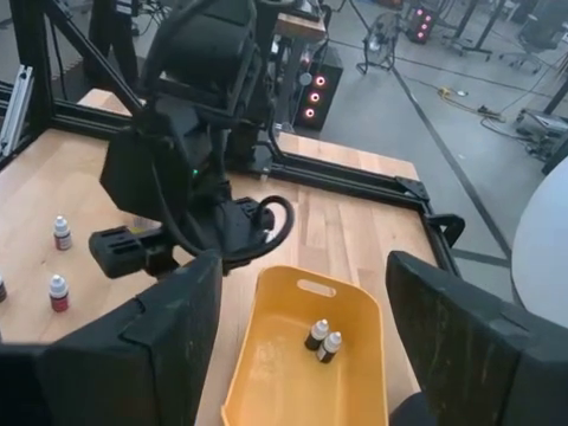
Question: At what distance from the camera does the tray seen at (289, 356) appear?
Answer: In this image, the depth of the tray seen at (289, 356) is roughly 45.0 centimetres.

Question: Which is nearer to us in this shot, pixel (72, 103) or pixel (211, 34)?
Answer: In this photo, of pixel (72, 103) and pixel (211, 34), the one closer to the camera is pixel (211, 34).

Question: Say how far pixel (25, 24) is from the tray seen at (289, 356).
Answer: The straight-line distance between pixel (25, 24) and the tray seen at (289, 356) is 62.4 centimetres.

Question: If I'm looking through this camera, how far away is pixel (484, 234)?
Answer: As far as I can tell, pixel (484, 234) is 242.1 centimetres from the camera.

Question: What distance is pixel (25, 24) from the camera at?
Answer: Along the camera's viewing axis, pixel (25, 24) is 56.3 centimetres out.

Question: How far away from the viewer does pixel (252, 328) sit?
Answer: The distance between the lens and pixel (252, 328) is 45.9 centimetres.

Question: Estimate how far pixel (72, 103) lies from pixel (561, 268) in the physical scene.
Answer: A string stretched from pixel (561, 268) to pixel (72, 103) would measure 79.0 centimetres.

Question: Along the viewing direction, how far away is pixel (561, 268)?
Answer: The range from the camera to pixel (561, 268) is 22.8 centimetres.

